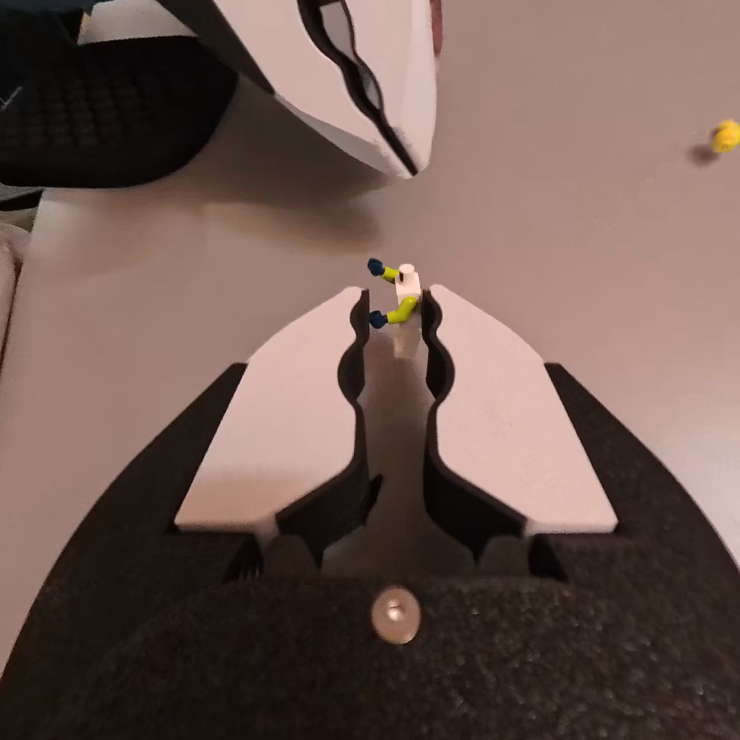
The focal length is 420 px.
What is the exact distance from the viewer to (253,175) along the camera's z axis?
23.6cm

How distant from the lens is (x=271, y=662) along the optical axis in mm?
51

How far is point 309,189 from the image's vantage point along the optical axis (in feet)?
0.727

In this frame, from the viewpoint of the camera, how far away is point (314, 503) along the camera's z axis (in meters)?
0.070

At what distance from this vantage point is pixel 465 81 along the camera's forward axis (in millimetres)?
221

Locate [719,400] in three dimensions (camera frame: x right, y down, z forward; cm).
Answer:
(12.1, 1.0, 14.0)

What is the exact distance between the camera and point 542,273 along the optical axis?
172 millimetres

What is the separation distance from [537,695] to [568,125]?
0.758 feet

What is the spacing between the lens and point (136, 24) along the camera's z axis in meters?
0.333

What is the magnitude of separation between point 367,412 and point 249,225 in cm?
12.5

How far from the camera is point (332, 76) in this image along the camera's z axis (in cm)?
12.9

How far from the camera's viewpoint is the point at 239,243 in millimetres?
220

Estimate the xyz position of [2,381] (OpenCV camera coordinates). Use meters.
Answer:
(-0.183, 0.003, 0.227)

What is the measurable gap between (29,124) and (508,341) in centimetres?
35.0

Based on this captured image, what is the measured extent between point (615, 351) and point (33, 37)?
93.0 centimetres

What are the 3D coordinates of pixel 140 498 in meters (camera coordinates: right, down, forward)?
(-0.036, 0.019, 0.072)
